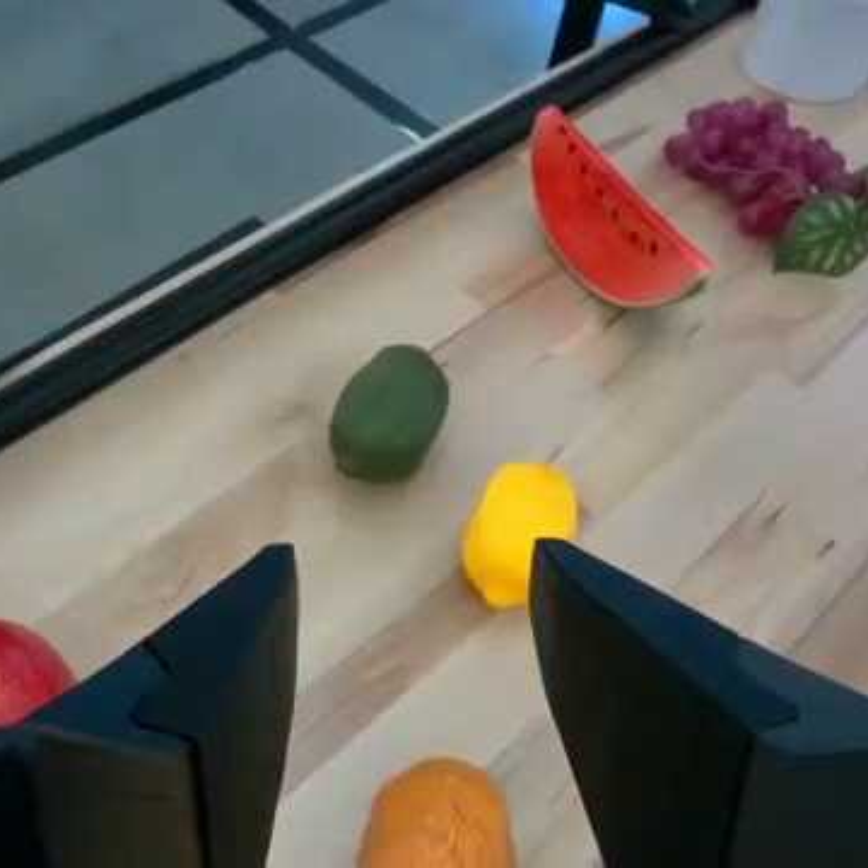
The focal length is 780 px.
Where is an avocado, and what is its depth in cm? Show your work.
Position in the image: (394, 401)
Edge pixels: (357, 478), (421, 350)
Size in pixels = sqrt((421 - 357)**2 + (478 - 350)**2) = 143 px
Actual size ~ 7.0 cm
Depth = focal length * actual size / size in pixels = 780 * 7.0 / 143 = 38.2 cm
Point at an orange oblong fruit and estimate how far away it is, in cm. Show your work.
Position in the image: (437, 828)
Edge pixels: (372, 812), (507, 812)
Size in pixels = 507 - 372 = 135 px
Actual size ~ 4.7 cm
Depth = focal length * actual size / size in pixels = 780 * 4.7 / 135 = 27.2 cm
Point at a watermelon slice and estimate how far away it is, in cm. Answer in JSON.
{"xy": [618, 244], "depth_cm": 43.3}
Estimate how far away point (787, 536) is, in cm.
37.9
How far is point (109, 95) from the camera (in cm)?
204.2
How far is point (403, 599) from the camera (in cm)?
36.2
